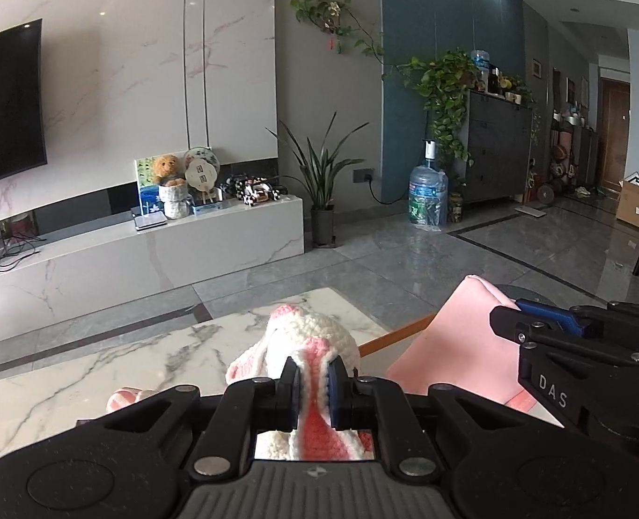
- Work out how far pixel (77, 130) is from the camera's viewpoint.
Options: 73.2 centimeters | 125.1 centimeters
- 125.1 centimeters
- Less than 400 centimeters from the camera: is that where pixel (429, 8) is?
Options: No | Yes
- Yes
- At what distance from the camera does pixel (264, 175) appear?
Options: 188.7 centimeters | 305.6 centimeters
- 188.7 centimeters
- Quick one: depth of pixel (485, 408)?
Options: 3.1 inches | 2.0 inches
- 3.1 inches
